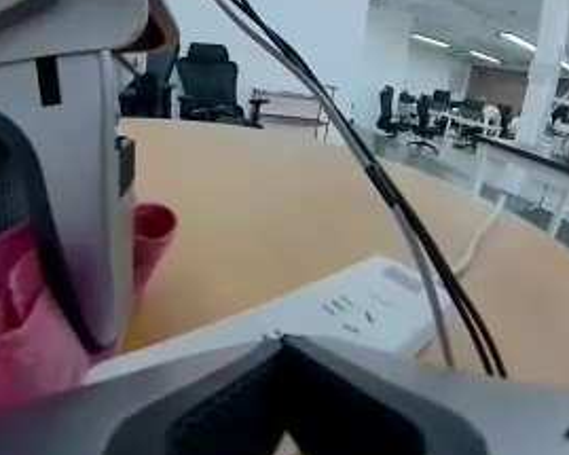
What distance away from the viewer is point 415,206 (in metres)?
0.397

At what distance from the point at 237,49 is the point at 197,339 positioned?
2711mm

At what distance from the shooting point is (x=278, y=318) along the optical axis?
0.189 metres

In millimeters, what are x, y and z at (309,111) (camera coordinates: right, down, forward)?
(233, -1050, 2754)

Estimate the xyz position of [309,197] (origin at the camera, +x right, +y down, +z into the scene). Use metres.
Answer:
(0.030, -0.034, 0.371)

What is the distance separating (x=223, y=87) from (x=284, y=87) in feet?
2.106

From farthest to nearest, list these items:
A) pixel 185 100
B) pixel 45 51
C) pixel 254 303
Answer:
pixel 185 100 → pixel 254 303 → pixel 45 51

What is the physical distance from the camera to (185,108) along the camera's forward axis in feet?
6.580

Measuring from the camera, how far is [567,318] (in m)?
0.213

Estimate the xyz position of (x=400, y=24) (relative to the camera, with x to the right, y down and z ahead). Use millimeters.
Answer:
(2064, -3490, 4698)

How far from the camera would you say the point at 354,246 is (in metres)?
0.283

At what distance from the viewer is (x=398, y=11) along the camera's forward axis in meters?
4.584

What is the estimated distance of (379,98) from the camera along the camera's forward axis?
5.188 metres

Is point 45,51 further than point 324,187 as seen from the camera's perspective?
No

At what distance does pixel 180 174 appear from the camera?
38.4cm

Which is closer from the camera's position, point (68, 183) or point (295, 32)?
point (68, 183)

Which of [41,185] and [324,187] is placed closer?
[41,185]

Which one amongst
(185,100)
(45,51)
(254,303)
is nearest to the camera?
(45,51)

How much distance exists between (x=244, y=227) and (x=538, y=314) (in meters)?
0.258

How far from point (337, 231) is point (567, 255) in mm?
294

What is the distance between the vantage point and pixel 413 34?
480.6 cm

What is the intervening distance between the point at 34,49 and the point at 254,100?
2.386 meters

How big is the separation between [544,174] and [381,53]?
15.558 ft
